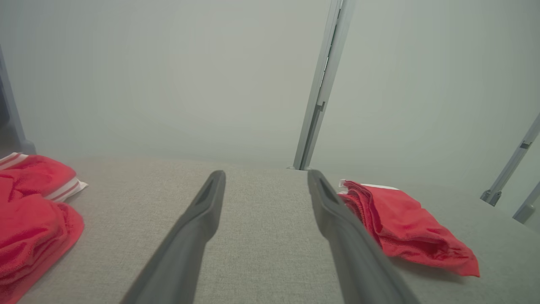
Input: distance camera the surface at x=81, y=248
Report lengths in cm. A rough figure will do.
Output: 23
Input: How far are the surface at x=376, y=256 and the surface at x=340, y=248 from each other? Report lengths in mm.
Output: 11
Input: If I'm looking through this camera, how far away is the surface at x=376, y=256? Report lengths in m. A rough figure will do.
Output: 0.06
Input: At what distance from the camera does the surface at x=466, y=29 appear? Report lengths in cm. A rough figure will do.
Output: 68
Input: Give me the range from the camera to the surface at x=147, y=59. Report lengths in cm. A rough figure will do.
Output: 62
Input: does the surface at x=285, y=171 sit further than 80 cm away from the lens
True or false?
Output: False.
